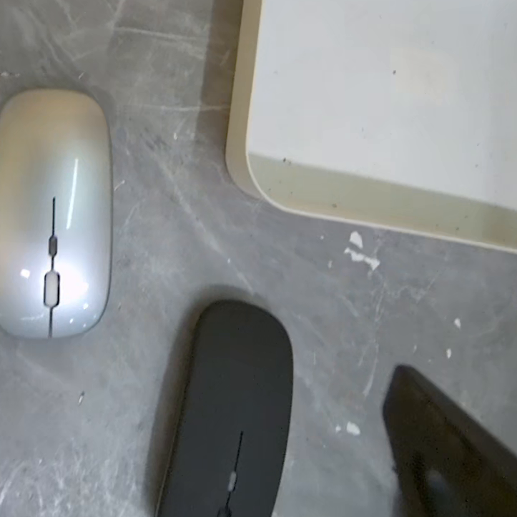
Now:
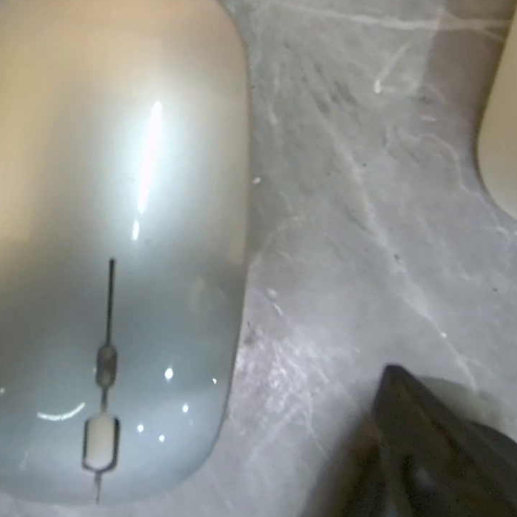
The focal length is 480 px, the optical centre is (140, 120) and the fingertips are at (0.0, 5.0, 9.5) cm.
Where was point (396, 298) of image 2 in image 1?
[200, 240]
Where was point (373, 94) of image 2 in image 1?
[173, 140]
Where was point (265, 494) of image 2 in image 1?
[144, 356]
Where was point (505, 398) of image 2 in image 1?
[270, 297]
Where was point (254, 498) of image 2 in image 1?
[138, 358]
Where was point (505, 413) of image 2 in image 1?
[272, 306]
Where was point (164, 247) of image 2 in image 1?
[77, 203]
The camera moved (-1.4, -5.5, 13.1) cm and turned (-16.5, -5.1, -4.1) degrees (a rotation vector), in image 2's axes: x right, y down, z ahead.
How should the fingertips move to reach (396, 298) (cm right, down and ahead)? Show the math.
Match in image 1: (200, 240)
Lens distortion: small
Without the rotation = (200, 240) rotated by (16.5, 5.1, 4.1) degrees = (238, 105)
Shift in y = 105 - 298 = -193 px
Pixels from centre = 105 - 120 = -15 px
Depth = (focal length · move down - pixels from centre · move ahead) / shift = (480 · (-5.5) - (-15) · 13.1) / (-193) = (-2640 - (-196.5)) / (-193) = -2443.5 / (-193) = 12.7 cm
Right of the camera ≈ 6.8 cm
Down from the camera ≈ 4.4 cm
From the fingertips = (right, down, depth) - fingertips = (6.8, 4.4, 12.7) - (0.0, 5.0, 9.5) = (6.8, -0.6, 3.2) cm
Between the fingers? no
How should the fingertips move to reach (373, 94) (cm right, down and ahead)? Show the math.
Match in image 1: (173, 140)
Lens distortion: small
Without the rotation = (173, 140) rotated by (16.5, 5.1, 4.1) degrees = (222, 3)
Shift in x = 222 - 373 = -151 px
Pixels from centre = 222 - 140 = 82 px
Depth = (focal length · move right - pixels from centre · move ahead) / shift = (480 · (-1.4) - 82 · 13.1) / (-151) = (-672 - 1074.2) / (-151) = -1746.2 / (-151) = 11.6 cm
Right of the camera = (x - centre x) · depth / focal length = (373 - 140) · 11.6 / 480 = 5.6 cm
Down from the camera = (y - centre y) · depth / focal length = (94 - 120) · 11.6 / 480 = -0.6 cm
From the fingertips = (right, down, depth) - fingertips = (5.6, -0.6, 11.6) - (0.0, 5.0, 9.5) = (5.6, -5.6, 2.1) cm
Between the fingers? no
